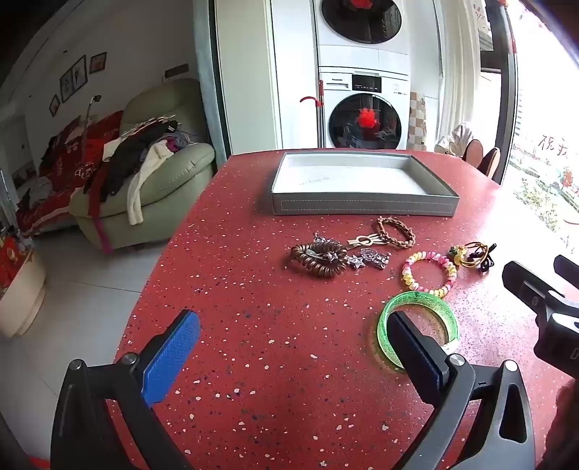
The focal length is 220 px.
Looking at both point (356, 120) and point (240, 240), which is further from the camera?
point (356, 120)

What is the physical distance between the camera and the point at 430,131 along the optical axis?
128.2 cm

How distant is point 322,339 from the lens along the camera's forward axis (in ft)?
0.54

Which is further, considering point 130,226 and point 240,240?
point 130,226

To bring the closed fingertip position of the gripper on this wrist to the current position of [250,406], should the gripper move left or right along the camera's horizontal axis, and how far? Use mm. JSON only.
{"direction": "left", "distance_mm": 29}

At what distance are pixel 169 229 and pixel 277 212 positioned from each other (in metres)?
0.93

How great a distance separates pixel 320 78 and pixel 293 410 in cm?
146.9

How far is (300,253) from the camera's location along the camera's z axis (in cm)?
22.1

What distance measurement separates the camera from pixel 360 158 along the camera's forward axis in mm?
439

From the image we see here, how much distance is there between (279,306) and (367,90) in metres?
1.42

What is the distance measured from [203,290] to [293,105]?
4.502ft

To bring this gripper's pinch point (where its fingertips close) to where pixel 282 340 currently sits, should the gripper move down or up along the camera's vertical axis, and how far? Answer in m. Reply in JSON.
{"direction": "down", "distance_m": 0.040}

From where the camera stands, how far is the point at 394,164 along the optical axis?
0.44 metres

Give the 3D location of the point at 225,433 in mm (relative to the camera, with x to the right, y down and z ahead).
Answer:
(-46, 128, 109)

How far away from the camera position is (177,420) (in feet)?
0.37

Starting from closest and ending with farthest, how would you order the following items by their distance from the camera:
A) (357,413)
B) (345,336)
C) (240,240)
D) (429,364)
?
(429,364) < (357,413) < (345,336) < (240,240)

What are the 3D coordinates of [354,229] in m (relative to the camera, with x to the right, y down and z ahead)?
(0.079, -0.022, 0.275)

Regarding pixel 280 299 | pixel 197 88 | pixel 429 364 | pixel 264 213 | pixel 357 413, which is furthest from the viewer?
pixel 197 88

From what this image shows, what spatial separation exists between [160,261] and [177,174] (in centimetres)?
76.6

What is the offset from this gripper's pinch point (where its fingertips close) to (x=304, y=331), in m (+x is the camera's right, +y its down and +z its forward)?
(0.010, 0.034, 0.043)

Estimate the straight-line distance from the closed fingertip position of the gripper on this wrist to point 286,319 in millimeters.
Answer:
59

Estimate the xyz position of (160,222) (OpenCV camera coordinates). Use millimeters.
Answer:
(-655, -125, 974)

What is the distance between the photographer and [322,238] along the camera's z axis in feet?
0.81

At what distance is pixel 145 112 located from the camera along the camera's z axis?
1.15m

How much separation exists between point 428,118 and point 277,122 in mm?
1144

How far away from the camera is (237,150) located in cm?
112.8

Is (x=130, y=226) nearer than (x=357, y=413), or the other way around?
(x=357, y=413)
